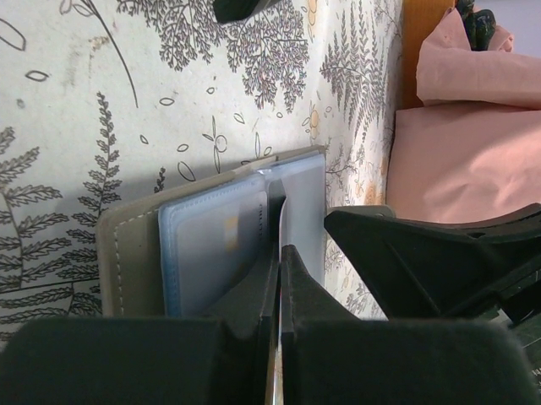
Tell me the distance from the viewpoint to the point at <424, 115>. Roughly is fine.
14 inches
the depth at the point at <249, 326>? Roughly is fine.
3 inches
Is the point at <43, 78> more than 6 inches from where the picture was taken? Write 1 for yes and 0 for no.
0
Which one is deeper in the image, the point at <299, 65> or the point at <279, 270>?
the point at <299, 65>
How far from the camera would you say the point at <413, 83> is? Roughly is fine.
15 inches
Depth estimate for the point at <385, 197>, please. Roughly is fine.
15 inches
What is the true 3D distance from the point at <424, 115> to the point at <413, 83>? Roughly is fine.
2 inches
